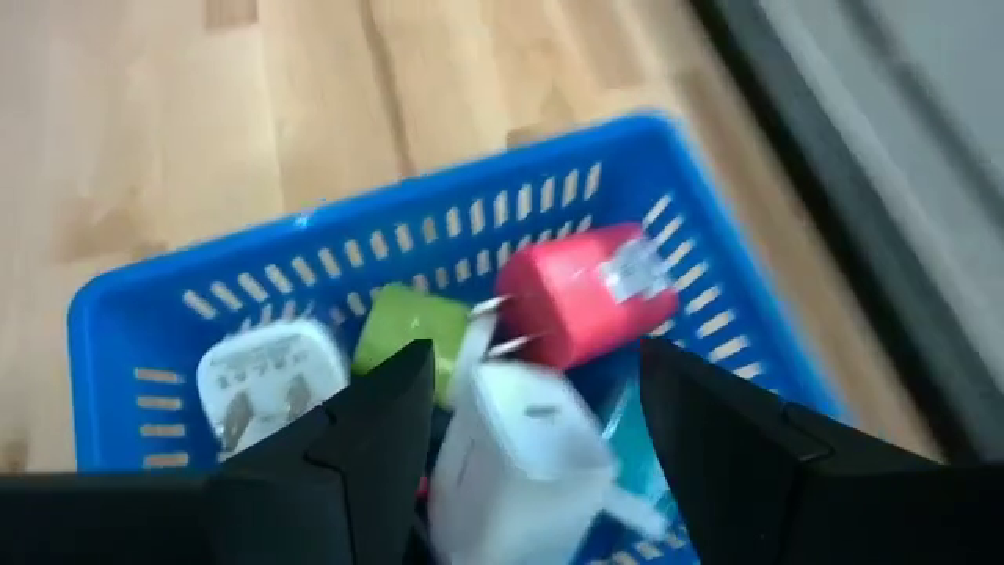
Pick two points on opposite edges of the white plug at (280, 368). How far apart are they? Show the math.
Actual size ≈ 3.1 cm
Edges: (203, 410), (333, 340)
Size in pixels = sqrt((333 - 203)^2 + (410 - 340)^2) = 148 px
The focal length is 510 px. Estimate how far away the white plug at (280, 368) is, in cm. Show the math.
Distance from the camera = focal length * actual size / size in pixels = 510 * 3.1 / 148 = 10.7 cm
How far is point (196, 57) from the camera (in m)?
0.215
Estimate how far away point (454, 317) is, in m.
0.136
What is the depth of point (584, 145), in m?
0.133
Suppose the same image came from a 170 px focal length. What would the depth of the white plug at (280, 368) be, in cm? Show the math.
Distance from the camera = focal length * actual size / size in pixels = 170 * 3.1 / 148 = 3.6 cm
